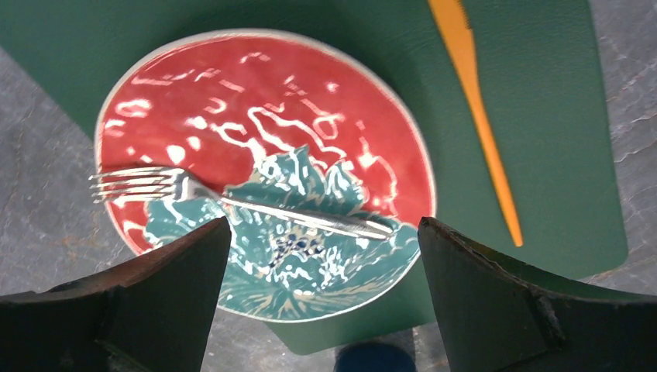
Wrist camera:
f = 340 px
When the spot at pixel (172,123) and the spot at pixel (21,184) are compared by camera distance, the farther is the spot at pixel (21,184).
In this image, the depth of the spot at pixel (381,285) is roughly twenty-four centimetres.
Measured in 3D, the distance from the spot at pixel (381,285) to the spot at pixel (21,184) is twenty-nine centimetres.
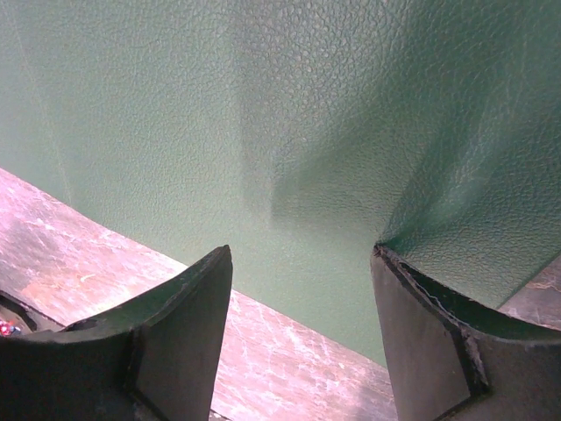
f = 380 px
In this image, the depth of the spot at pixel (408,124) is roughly eleven centimetres.
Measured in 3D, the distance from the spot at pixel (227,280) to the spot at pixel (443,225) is eight centimetres.
